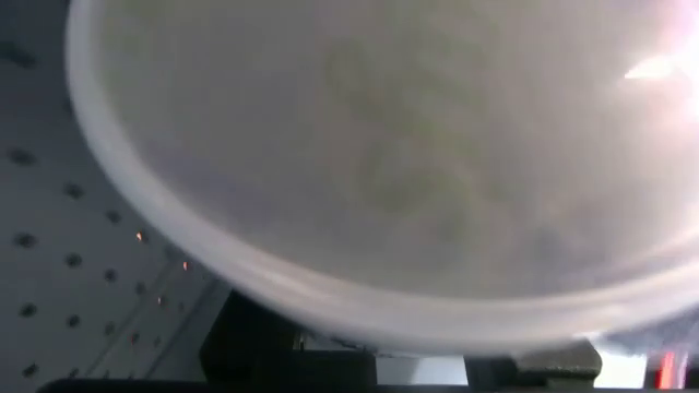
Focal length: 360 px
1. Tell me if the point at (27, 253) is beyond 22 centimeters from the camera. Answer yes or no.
No
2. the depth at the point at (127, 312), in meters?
About 0.199 meters
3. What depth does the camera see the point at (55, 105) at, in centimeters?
About 12.5 centimeters
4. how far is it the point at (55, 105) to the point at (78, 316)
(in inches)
About 4.1 inches
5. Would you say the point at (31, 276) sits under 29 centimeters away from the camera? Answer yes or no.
Yes
